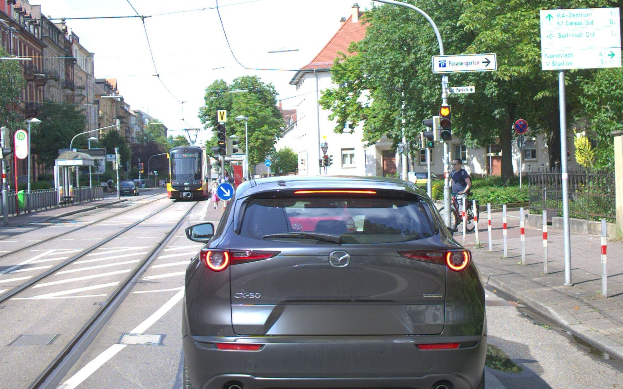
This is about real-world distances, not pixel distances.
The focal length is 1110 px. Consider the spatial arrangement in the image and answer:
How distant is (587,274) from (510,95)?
2947 cm

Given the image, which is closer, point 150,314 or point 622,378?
point 622,378

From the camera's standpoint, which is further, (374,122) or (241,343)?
(374,122)

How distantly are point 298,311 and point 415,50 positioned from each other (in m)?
42.3

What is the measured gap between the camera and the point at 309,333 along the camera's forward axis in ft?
19.9

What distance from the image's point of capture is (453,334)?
6.12m

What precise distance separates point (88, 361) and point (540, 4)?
31.7 m

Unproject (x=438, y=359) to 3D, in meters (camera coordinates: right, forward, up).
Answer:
(0.70, 6.03, -0.91)

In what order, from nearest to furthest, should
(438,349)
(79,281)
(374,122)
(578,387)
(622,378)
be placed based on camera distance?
1. (438,349)
2. (578,387)
3. (622,378)
4. (79,281)
5. (374,122)

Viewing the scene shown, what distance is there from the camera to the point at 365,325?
608 centimetres

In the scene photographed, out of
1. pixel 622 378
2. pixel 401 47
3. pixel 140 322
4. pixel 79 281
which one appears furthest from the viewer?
pixel 401 47

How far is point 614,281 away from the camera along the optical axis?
14.6 meters

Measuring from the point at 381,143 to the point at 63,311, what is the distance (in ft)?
206

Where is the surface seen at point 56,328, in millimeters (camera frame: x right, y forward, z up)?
(-2549, 11191, -1382)

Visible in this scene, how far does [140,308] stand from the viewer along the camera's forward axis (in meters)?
12.8

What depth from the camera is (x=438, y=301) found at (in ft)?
19.8

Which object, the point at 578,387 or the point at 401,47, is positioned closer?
the point at 578,387

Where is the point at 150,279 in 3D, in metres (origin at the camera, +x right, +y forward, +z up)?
(-2.31, 16.17, -1.28)

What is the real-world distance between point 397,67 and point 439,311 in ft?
133

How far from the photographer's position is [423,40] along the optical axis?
47.3 meters

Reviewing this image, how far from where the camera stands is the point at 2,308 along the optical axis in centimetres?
1316

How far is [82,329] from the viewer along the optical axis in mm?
11049

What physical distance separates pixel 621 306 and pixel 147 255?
36.6ft
